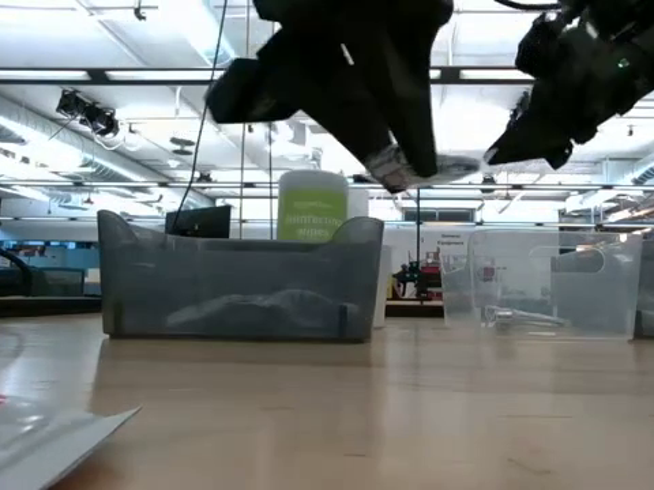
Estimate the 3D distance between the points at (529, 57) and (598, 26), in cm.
6.8
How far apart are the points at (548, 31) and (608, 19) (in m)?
0.066
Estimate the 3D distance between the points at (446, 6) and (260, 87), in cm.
11.5
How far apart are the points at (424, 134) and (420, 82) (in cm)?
2.3
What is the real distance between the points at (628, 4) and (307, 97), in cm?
34.3
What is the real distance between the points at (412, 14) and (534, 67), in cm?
28.8
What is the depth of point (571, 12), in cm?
38.6
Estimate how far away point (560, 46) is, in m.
0.335
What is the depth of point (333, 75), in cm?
21.6
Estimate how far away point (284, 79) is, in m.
0.206
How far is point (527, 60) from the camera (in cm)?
43.2
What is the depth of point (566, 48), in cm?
33.0
